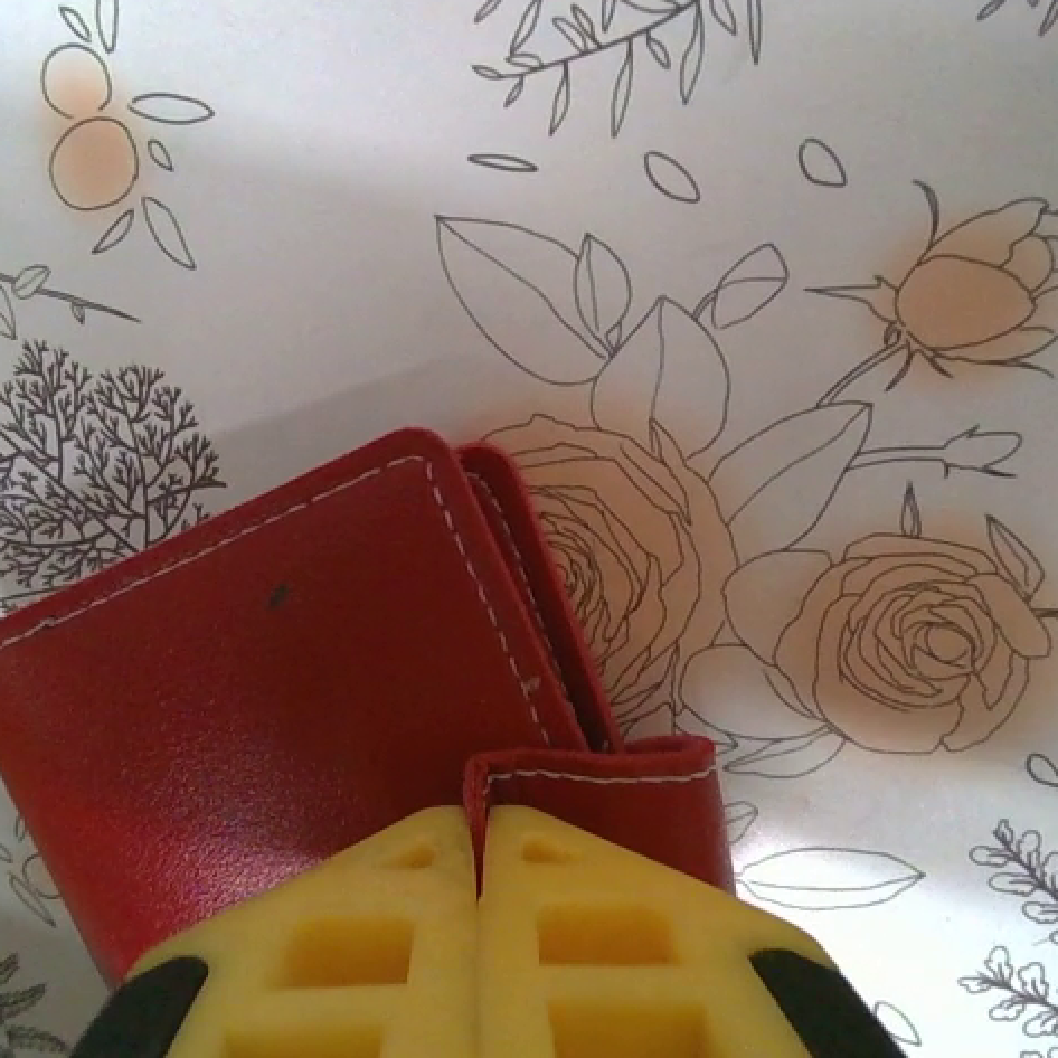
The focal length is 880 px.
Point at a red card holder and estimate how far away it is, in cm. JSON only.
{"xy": [352, 649], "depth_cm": 9.8}
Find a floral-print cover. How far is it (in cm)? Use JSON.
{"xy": [788, 274], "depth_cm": 9.5}
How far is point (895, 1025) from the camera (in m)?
0.107
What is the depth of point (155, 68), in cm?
10.6
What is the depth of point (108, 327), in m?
0.113
